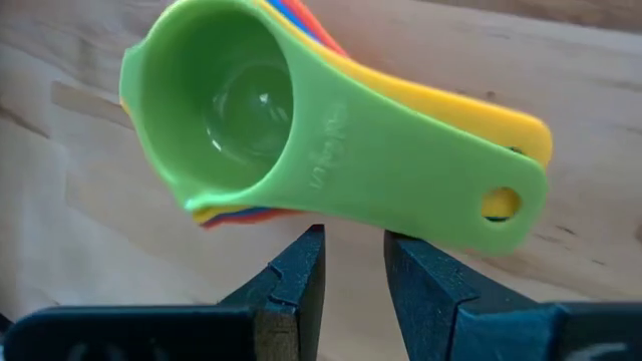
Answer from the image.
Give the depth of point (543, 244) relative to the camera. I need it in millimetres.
133 mm.
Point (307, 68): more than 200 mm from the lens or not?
No.
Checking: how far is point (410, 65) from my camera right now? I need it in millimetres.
143 mm.
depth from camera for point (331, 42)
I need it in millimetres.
96 mm.
